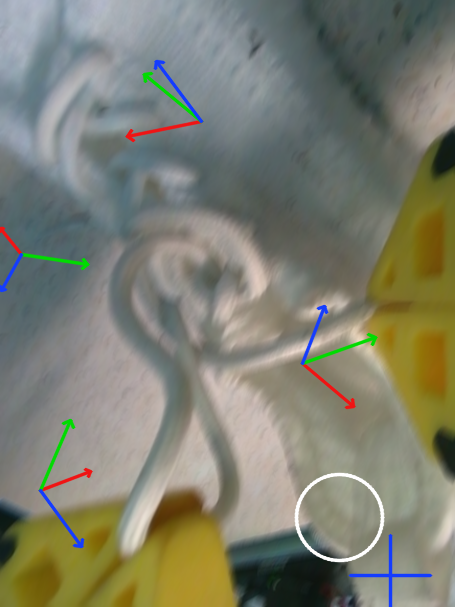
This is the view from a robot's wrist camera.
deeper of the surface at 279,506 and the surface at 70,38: The surface at 279,506
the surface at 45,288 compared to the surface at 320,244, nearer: The surface at 320,244
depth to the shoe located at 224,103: 106 mm
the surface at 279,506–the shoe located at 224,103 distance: 306 mm
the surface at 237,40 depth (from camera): 98 mm
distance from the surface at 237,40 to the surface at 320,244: 53 mm
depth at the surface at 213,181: 103 mm
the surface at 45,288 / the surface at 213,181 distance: 153 mm
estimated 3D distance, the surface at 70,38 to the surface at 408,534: 144 mm
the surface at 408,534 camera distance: 86 mm
